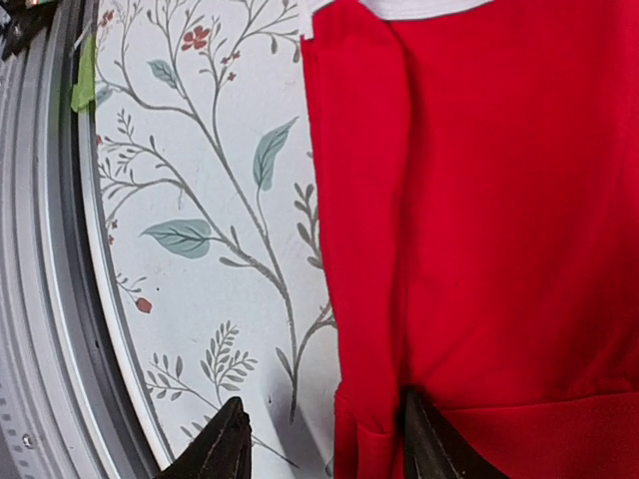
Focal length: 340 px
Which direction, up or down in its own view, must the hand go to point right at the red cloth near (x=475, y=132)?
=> up
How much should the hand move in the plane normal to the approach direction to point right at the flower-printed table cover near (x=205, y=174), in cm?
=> 4.5 centimetres to the left, 5.7 centimetres up
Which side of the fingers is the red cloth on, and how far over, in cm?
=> 4.6 centimetres to the right
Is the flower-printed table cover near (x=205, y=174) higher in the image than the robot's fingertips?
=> yes
